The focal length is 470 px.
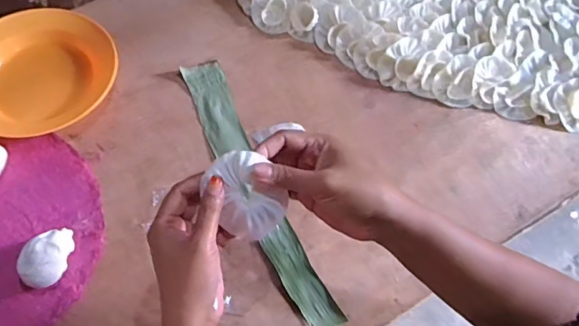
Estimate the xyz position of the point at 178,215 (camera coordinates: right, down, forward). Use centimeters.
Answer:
(-9.4, 4.5, 39.5)

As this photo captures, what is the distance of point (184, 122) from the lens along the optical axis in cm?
66.4

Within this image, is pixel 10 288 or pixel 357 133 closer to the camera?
pixel 10 288

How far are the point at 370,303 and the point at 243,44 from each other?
42.3cm

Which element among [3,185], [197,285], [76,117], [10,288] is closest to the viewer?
[197,285]

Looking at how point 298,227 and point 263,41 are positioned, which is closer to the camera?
point 298,227

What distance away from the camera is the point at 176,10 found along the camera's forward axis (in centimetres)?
75.5

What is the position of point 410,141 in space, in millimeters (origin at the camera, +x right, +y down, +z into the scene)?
(168, -29, 672)

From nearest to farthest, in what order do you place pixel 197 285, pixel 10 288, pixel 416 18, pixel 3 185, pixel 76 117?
pixel 197 285
pixel 10 288
pixel 3 185
pixel 76 117
pixel 416 18

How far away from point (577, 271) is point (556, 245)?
102mm

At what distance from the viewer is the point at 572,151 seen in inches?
26.91

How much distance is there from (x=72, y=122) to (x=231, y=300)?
336mm

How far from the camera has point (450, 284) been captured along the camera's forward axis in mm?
421

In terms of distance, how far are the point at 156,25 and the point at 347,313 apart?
0.511 metres

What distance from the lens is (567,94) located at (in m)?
0.694

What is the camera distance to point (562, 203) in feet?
2.122

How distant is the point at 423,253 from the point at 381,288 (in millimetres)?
183

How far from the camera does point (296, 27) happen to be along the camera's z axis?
0.745 m

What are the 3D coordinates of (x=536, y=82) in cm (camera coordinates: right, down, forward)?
(34.9, -11.3, 69.9)

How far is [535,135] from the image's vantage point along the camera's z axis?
2.247 feet

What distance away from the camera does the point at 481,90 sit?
70.1cm

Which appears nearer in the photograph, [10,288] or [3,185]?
[10,288]

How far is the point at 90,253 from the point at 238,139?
24.2 cm
